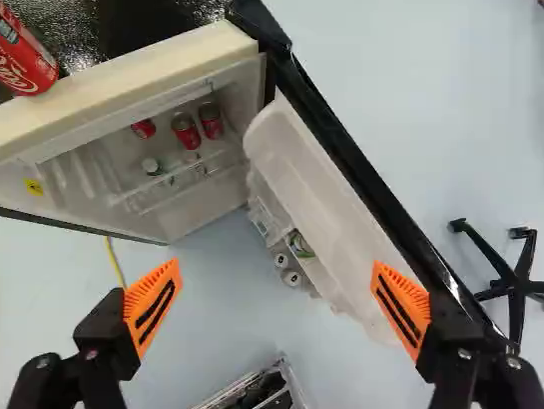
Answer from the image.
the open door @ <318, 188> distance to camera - 0.370 meters
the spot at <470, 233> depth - 1.045 meters
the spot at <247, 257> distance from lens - 1.030 meters
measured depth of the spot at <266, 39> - 0.310 meters
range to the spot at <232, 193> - 1.016 meters
